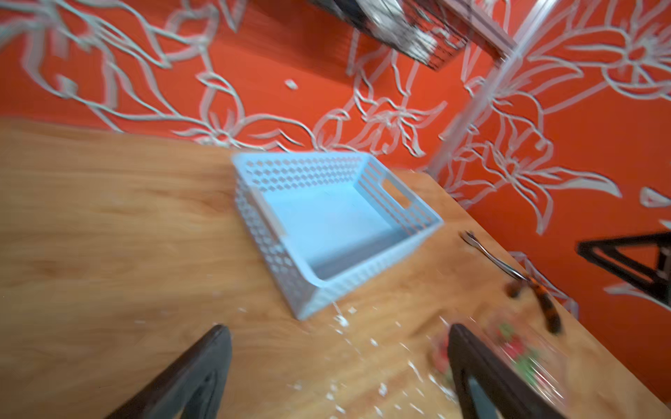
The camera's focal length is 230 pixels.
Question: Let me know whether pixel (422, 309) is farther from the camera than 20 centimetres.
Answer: Yes.

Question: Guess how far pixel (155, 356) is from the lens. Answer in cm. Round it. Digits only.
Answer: 20

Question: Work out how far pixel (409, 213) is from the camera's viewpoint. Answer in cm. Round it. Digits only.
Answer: 45

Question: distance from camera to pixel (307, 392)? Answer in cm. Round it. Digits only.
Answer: 22

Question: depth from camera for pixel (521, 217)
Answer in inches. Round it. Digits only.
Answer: 25

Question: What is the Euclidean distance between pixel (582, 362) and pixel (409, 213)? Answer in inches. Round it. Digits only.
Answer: 15

